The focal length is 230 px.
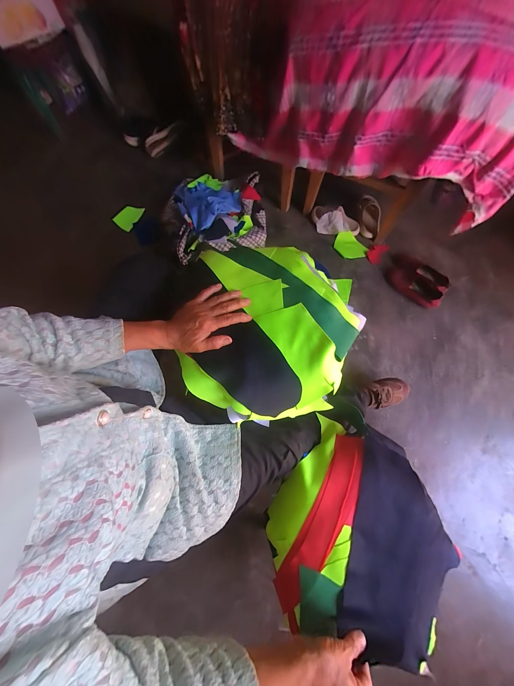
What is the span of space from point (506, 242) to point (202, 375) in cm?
127.4

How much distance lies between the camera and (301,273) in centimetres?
43.7

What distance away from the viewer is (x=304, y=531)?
1.445ft

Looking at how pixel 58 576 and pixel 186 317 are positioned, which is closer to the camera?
pixel 58 576

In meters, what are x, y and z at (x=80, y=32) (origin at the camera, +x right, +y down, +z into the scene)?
(-0.874, -1.533, 1.119)

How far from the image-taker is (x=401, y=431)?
0.79 m

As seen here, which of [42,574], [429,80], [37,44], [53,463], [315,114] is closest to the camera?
[42,574]

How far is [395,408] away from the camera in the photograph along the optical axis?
2.654 ft

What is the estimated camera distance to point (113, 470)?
0.802 feet

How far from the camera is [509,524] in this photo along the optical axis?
709 millimetres

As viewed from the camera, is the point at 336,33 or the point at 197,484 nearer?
the point at 197,484

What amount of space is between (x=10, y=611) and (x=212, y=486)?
0.28 m

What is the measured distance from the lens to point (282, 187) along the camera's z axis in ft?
2.81

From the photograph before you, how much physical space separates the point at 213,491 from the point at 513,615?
1.01m

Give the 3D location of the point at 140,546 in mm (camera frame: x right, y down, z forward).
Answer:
(-165, 287, 317)

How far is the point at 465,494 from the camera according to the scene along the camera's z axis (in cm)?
72.6

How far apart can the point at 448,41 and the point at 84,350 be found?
0.86 meters

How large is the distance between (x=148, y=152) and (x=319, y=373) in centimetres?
128.8

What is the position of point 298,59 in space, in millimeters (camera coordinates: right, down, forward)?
(97, -659, 526)

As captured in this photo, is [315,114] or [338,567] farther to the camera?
[315,114]

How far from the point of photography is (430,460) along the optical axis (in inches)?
29.74

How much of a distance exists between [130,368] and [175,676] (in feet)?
1.34

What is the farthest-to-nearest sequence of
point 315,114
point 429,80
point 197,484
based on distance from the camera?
1. point 315,114
2. point 429,80
3. point 197,484
